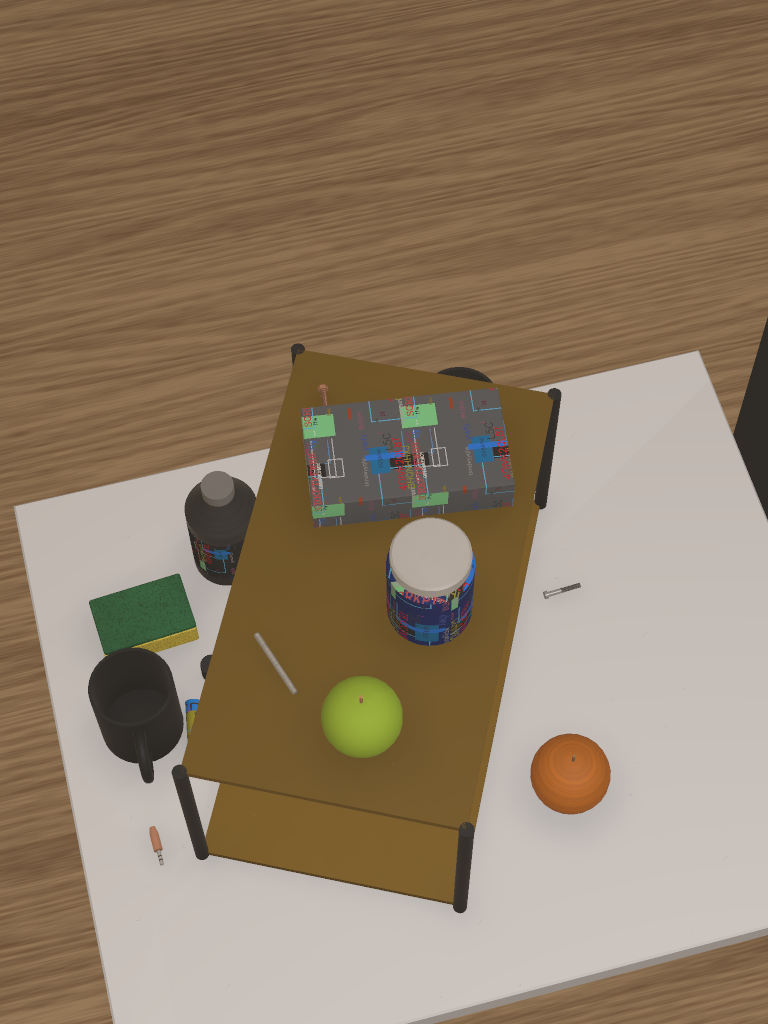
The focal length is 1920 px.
Question: Report the longest visible dimension of the mug at pixel (133,699).
Answer: ~0.11 m

Question: Not the length, the width: how wide is the sponge at pixel (145,617)?
Answer: ~0.09 m

Question: I'm about to grab the mug at pixel (133,699). How wide is it?
Answer: ~0.07 m

